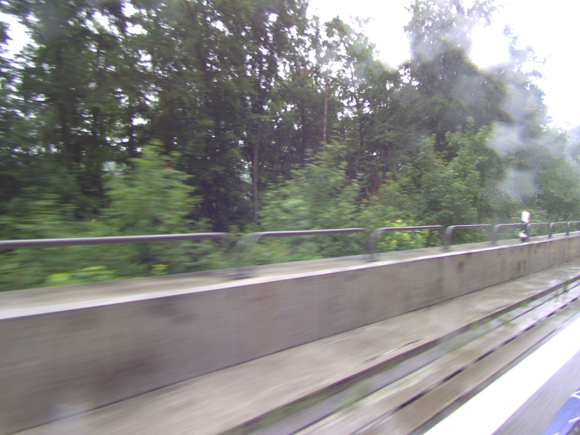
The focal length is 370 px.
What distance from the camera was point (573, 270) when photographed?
28.6 feet

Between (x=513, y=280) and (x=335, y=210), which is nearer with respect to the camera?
(x=513, y=280)

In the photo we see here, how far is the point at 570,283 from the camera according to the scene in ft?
23.5

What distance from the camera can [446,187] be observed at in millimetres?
14730

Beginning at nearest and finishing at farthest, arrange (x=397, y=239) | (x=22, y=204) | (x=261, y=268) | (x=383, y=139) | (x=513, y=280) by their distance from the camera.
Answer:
(x=513, y=280)
(x=261, y=268)
(x=397, y=239)
(x=22, y=204)
(x=383, y=139)

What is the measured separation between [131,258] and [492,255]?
27.9 ft

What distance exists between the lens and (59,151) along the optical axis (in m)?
16.5

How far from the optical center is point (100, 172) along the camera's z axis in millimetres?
15999

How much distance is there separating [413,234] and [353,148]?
13645 millimetres

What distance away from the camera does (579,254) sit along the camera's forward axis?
11255 millimetres

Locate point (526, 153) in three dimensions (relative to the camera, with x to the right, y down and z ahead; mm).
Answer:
(20465, -5355, 31546)

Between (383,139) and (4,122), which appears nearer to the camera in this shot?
(4,122)

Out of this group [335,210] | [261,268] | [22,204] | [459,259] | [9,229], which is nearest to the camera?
[459,259]

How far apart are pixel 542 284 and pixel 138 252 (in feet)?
27.7

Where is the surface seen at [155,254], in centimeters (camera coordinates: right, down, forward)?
(-301, 81, 820)

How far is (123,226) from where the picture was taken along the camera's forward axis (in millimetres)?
8905

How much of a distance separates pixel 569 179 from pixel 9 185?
38.1 m

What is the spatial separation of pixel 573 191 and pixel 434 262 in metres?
32.3

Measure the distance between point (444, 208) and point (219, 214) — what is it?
1302 cm

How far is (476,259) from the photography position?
20.6ft

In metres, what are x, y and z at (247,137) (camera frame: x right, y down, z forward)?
(-2.26, -4.11, 19.53)

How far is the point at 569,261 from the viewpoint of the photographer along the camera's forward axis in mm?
10192

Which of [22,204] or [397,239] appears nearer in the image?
[397,239]
